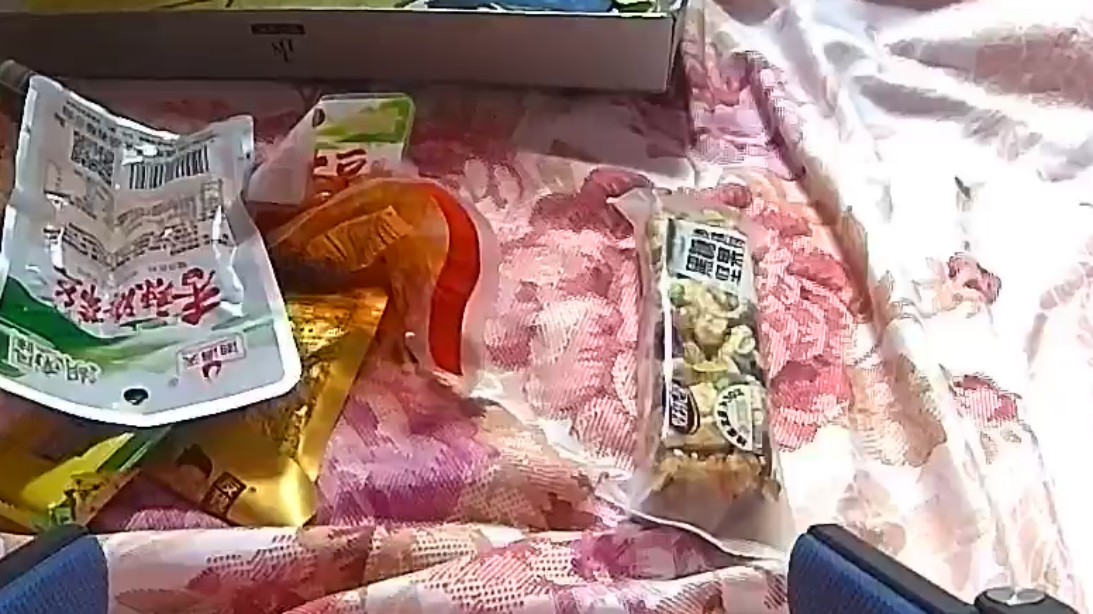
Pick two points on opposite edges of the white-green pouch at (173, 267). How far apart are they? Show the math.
Real size: about 8.9 cm
Endpoints: (1, 238), (277, 286)
Apparent size = sqrt((277 - 1)^2 + (286 - 238)^2) = 280 px
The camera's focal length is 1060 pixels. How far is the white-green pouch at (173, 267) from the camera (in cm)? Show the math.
Distance from the camera = focal length * real size / apparent size = 1060 * 8.9 / 280 = 33.7 cm
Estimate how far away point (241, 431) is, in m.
0.30
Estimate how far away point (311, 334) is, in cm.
34.2
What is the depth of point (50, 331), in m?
0.30
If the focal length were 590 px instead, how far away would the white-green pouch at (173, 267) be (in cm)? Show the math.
Distance from the camera = focal length * real size / apparent size = 590 * 8.9 / 280 = 18.8 cm
